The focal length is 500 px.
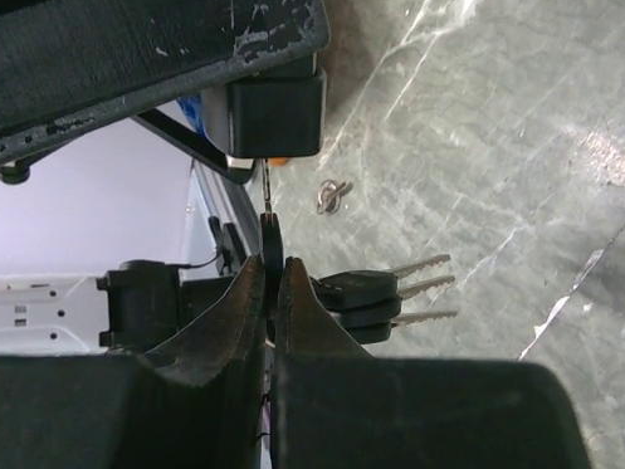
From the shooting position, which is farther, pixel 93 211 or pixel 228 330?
pixel 93 211

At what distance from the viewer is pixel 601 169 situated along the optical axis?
0.171 m

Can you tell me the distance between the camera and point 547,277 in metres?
0.194

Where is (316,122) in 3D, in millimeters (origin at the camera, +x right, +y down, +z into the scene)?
(1, -24, 105)

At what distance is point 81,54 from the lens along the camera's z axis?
8.2 centimetres

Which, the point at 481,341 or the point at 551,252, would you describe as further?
the point at 481,341

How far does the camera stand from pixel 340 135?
0.334 metres

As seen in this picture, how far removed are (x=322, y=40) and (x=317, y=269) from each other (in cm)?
29.3

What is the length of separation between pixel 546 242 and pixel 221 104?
0.477ft

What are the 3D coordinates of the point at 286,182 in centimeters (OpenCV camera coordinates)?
(-2.3, -4.4, 42.3)

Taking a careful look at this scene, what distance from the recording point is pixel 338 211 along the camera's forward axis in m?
0.342

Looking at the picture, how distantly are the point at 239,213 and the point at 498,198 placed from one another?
368mm

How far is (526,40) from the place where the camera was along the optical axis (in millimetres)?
194

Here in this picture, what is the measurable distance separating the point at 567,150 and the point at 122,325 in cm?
37.2

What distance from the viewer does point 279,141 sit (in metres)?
0.104

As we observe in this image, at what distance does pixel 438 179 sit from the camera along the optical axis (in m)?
0.247

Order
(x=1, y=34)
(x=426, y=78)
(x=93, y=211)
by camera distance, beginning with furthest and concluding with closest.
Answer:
(x=93, y=211)
(x=426, y=78)
(x=1, y=34)

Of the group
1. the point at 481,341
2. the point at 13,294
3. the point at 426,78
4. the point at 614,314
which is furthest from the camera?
the point at 13,294

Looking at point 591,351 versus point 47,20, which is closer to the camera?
point 47,20

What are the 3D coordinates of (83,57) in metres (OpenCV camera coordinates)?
(-0.040, -0.031, 0.082)

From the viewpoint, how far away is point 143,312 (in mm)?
438

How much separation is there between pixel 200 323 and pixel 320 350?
26 millimetres

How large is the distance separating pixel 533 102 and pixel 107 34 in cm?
16.6
